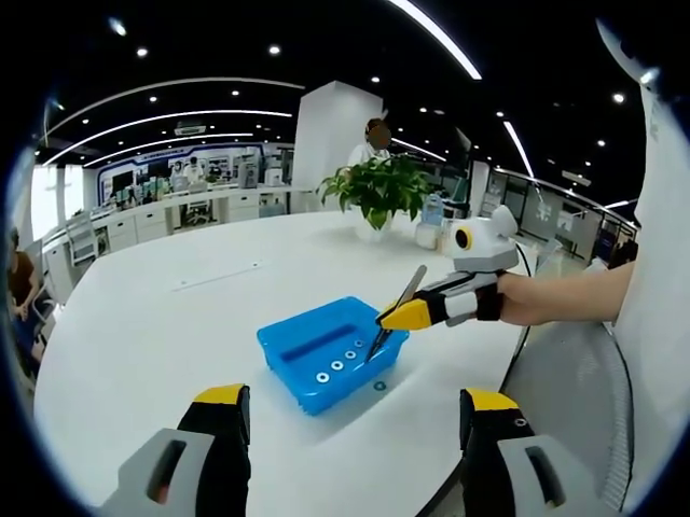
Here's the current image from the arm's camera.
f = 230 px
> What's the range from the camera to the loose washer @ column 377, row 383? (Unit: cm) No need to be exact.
about 27 cm
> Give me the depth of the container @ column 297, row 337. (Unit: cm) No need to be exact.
about 31 cm
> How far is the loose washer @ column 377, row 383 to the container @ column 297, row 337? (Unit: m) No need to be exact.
about 0.13 m
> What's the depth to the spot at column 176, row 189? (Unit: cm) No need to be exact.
about 350 cm
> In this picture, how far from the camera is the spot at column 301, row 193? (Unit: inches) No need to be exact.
about 128 in
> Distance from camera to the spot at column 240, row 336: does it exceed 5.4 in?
yes
